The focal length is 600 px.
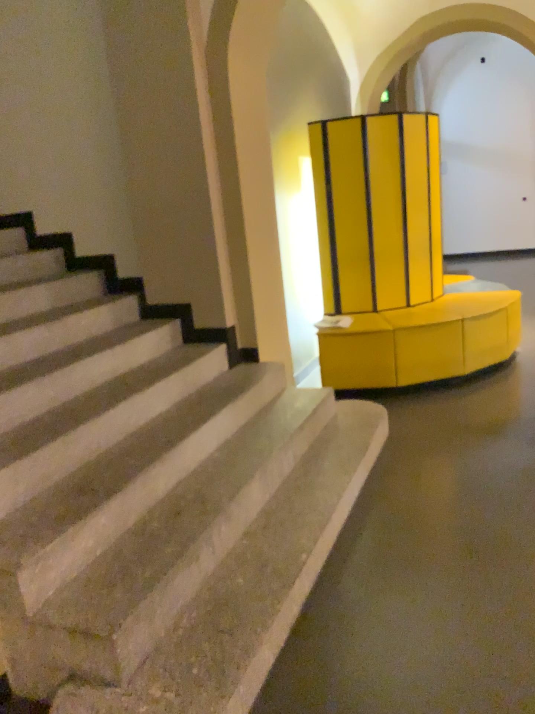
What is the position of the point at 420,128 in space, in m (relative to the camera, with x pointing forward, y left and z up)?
(4.48, -1.16, 1.65)

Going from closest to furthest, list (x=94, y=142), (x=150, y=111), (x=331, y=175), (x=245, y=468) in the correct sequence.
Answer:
(x=245, y=468) < (x=150, y=111) < (x=94, y=142) < (x=331, y=175)

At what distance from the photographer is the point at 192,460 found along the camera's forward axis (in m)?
2.59

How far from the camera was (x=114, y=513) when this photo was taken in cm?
213

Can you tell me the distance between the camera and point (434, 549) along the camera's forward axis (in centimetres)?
237

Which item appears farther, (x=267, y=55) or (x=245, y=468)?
(x=267, y=55)

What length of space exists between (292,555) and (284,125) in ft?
10.8

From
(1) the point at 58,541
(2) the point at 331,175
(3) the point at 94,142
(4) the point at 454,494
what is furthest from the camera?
(2) the point at 331,175

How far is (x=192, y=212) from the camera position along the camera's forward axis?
343cm

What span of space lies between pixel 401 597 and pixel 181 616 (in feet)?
2.54

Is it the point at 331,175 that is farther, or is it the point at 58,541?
the point at 331,175

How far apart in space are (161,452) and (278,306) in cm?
170

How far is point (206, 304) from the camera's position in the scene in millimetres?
3600

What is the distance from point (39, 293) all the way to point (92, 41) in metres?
1.53

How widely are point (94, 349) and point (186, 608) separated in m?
1.69

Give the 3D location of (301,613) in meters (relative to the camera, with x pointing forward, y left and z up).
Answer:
(2.09, -0.12, -0.92)

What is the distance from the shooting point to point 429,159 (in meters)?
4.55

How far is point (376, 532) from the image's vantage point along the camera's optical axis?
8.29 feet

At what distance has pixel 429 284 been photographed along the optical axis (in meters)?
4.75

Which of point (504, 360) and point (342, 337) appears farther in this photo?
point (504, 360)

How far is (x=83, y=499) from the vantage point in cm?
211

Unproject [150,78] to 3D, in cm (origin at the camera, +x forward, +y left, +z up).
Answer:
(331, 64, 149)

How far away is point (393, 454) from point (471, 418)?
691 mm
